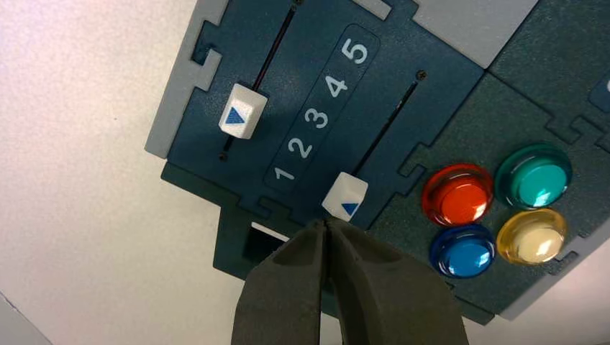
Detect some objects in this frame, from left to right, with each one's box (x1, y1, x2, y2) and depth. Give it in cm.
- dark puzzle-piece task board: [162, 0, 610, 323]; 12.5 cm
- red button: [422, 163, 493, 226]; 13.8 cm
- blue button: [430, 224, 496, 278]; 15.2 cm
- yellow button: [496, 209, 567, 265]; 14.8 cm
- green button: [515, 165, 567, 208]; 13.6 cm

